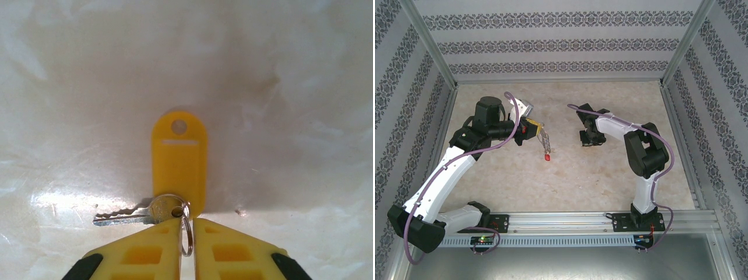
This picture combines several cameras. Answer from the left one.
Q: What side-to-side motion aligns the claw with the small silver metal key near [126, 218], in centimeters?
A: 2.8cm to the left
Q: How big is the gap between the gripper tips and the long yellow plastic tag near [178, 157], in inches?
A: 1.2in
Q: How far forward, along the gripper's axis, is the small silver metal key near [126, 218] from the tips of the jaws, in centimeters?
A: 0.9cm
